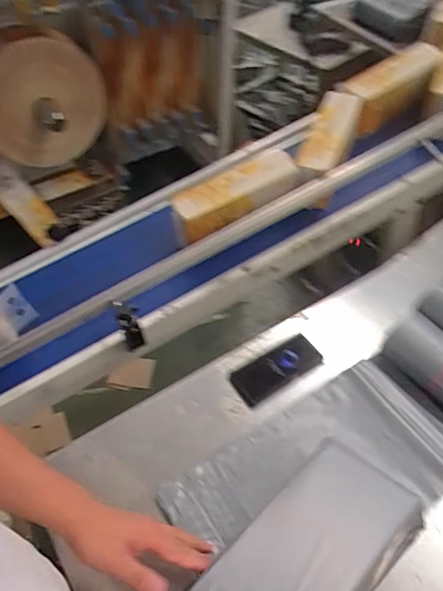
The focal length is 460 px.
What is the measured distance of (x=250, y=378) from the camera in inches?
31.35

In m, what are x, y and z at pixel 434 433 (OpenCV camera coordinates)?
(0.343, 0.224, 0.744)

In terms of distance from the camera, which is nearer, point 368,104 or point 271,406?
point 271,406

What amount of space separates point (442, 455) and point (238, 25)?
2530 mm

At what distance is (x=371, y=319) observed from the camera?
0.90 metres

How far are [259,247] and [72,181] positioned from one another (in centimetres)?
119.8

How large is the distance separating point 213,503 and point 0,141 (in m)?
1.75

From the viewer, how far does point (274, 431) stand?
729mm

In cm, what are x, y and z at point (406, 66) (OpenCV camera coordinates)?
(50.5, -62.6, 130.9)

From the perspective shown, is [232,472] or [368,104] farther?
[368,104]

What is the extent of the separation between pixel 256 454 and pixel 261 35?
241.4 centimetres

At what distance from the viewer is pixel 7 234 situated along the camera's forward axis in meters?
1.93

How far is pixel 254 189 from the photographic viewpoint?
3.700 ft

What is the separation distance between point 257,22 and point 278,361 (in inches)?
90.29

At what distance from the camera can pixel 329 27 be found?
200.4 centimetres

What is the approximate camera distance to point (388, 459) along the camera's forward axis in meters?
0.70

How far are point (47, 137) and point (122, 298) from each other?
3.549ft

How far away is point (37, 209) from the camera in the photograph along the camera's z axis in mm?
1925

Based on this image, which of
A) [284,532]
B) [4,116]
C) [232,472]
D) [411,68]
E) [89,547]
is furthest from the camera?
[4,116]

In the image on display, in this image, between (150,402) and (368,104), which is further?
(368,104)

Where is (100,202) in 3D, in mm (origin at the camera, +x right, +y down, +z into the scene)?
(-539, -408, 2031)

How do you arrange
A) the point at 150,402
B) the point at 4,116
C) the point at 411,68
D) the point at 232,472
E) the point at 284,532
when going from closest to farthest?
the point at 284,532
the point at 232,472
the point at 150,402
the point at 411,68
the point at 4,116

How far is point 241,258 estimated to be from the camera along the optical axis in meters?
1.14
